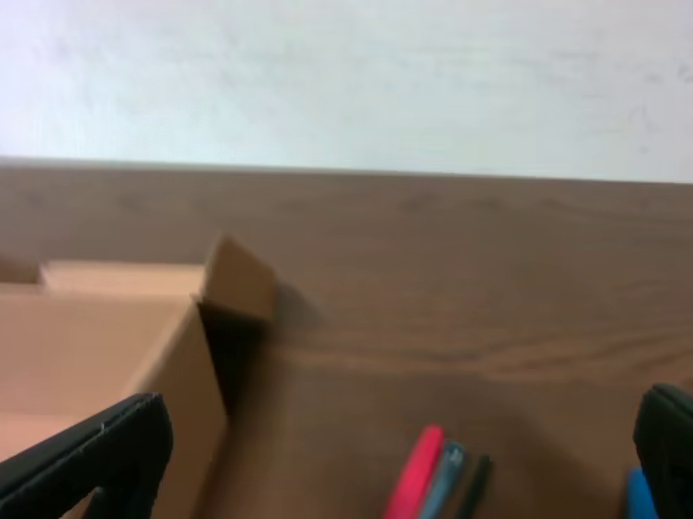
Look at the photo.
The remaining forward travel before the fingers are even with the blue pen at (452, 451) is 4.8 inches.
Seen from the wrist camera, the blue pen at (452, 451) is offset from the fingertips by 1.3 inches right.
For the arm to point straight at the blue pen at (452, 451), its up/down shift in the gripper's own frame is 5.4 inches down.
